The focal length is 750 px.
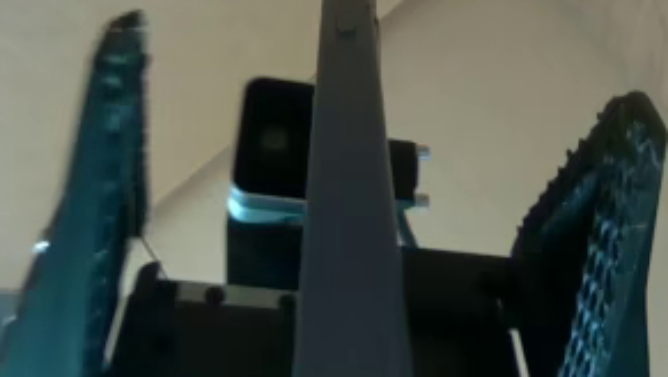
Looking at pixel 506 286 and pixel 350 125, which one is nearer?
pixel 350 125

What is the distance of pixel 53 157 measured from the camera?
774 mm

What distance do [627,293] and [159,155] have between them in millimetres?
802

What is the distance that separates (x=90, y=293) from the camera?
13.6 centimetres

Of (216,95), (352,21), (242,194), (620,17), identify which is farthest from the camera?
(216,95)

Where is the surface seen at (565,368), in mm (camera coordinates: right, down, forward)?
(51, 40, 163)

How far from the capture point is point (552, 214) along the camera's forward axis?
0.578 feet

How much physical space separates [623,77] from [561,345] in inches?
32.42

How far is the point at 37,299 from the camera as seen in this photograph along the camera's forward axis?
0.135 m

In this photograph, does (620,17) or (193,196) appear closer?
(620,17)

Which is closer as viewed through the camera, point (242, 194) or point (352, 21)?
point (352, 21)

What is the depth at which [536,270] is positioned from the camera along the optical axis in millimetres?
184

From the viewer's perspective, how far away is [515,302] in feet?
0.642

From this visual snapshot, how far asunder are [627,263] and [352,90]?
66 millimetres

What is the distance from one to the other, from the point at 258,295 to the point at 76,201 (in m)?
0.078

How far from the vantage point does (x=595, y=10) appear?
32.90 inches

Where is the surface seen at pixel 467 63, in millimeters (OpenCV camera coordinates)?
(174, -163, 961)

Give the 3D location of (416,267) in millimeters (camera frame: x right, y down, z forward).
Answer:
(22, 21, 197)

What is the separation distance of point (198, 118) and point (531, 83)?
1.373 feet

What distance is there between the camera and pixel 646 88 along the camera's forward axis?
88.2 centimetres

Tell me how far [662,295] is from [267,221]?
2.555ft

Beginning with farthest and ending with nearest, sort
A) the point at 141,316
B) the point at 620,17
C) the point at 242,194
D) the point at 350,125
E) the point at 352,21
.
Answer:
the point at 620,17 → the point at 242,194 → the point at 141,316 → the point at 352,21 → the point at 350,125

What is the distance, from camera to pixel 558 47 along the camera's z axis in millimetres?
936
